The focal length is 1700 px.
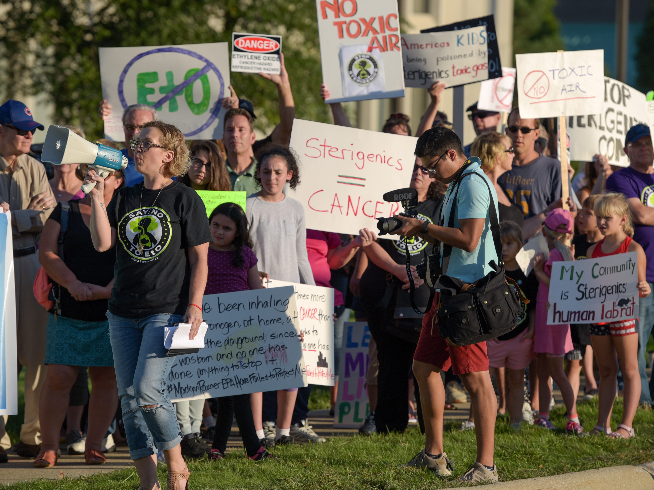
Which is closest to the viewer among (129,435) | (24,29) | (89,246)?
(129,435)

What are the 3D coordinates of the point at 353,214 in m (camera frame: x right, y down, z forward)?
(0.19, -0.22, 12.35)

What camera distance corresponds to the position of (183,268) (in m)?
8.82

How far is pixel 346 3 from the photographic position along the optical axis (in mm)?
14593

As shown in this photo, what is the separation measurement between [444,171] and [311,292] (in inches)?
104

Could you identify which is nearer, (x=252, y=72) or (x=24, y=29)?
(x=252, y=72)

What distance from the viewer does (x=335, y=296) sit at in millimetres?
13227

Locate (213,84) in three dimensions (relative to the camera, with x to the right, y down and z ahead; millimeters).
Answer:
(-968, -1368, 14480)

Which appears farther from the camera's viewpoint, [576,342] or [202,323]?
[576,342]

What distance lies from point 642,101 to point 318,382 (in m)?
6.48

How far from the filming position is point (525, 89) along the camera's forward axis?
1476 centimetres

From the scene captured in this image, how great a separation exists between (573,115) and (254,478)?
260 inches

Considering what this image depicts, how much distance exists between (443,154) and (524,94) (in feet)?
18.0

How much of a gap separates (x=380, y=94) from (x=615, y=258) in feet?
11.0

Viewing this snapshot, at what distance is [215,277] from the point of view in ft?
36.2

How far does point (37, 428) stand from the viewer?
11733 millimetres

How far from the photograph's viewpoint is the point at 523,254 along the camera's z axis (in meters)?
12.4

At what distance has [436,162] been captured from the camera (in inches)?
372

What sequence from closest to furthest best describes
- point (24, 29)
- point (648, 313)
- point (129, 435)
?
point (129, 435) → point (648, 313) → point (24, 29)

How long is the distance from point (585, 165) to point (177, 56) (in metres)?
4.75

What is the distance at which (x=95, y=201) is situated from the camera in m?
8.40

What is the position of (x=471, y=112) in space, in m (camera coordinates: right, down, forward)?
(1.63, -1.50, 19.19)

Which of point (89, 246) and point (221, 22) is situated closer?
point (89, 246)
